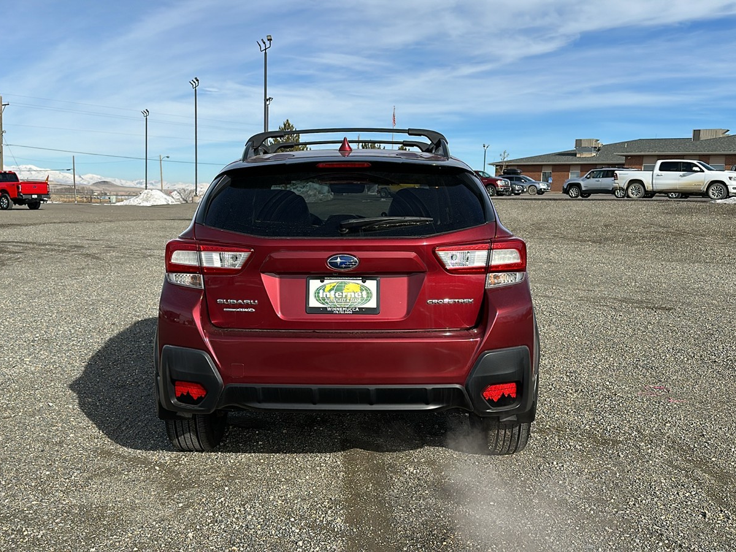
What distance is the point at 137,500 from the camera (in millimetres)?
3214

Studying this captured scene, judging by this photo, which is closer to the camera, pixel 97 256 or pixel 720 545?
pixel 720 545

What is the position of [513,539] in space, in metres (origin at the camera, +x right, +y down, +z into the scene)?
(0.60, 1.08, 2.94)

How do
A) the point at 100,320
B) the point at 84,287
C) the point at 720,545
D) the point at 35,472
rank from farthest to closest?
the point at 84,287 > the point at 100,320 > the point at 35,472 > the point at 720,545

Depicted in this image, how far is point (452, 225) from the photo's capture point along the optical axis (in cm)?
327

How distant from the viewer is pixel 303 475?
356 centimetres

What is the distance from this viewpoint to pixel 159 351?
3.36 meters

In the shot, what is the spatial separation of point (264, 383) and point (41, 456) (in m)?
1.47

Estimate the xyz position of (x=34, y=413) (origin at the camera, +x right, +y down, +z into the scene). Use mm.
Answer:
(-2156, 885, 4438)

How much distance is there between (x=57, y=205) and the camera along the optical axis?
49.0 m

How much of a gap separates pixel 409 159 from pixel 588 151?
2634 inches

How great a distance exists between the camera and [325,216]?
136 inches

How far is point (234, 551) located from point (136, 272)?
9.29m

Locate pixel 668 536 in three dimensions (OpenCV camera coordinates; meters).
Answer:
(1.25, 1.09, 3.03)

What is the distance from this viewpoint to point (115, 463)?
3639mm

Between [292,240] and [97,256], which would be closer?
[292,240]

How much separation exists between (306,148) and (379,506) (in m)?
2.78

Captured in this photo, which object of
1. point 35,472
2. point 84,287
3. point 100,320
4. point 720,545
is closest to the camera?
point 720,545

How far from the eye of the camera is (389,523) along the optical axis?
3060 millimetres

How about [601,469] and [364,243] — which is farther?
[601,469]

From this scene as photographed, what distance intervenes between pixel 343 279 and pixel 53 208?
41823 millimetres

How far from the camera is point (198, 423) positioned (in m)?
3.66

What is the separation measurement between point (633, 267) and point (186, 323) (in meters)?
11.7
